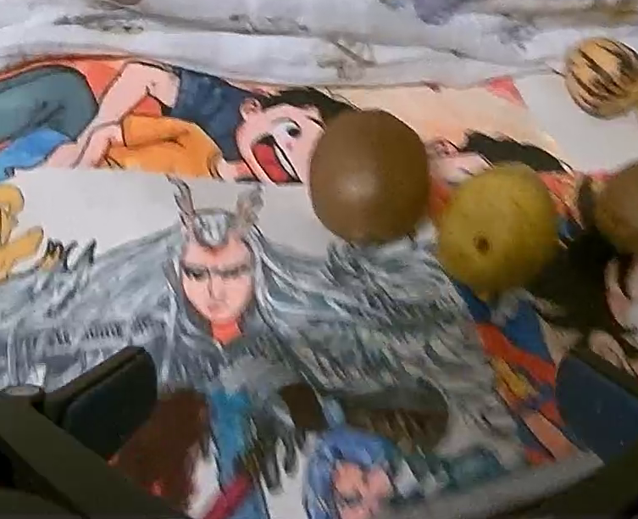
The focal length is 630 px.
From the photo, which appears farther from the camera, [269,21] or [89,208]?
[269,21]

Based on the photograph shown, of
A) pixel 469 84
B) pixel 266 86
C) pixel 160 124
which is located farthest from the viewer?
pixel 469 84

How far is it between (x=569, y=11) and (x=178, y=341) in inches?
12.28

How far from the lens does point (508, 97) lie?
37.7cm

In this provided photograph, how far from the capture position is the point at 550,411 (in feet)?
0.818

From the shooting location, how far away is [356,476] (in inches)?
8.78

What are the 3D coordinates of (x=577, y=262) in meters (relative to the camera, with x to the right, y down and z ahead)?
(0.131, 0.003, 0.300)

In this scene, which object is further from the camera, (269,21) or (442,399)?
(269,21)

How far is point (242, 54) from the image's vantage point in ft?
1.055

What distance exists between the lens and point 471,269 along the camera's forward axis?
0.832 feet

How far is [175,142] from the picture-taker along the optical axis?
301 mm

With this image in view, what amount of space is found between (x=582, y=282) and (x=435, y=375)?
10.0 centimetres

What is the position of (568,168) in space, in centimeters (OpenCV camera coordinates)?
(14.6, -5.2, 34.5)

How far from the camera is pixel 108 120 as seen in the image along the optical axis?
29.7cm

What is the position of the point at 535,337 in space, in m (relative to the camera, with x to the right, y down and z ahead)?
(0.098, 0.037, 0.272)

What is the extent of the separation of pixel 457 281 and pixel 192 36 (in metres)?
0.184

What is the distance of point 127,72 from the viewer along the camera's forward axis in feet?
1.018

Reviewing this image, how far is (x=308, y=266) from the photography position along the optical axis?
0.270 m

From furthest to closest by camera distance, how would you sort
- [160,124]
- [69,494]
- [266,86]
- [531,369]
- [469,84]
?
[469,84]
[266,86]
[160,124]
[531,369]
[69,494]

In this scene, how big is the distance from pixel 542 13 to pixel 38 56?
0.984 ft

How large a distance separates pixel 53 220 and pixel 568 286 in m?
0.244

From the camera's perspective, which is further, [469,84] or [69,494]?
[469,84]

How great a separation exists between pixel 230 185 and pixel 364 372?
0.111 meters
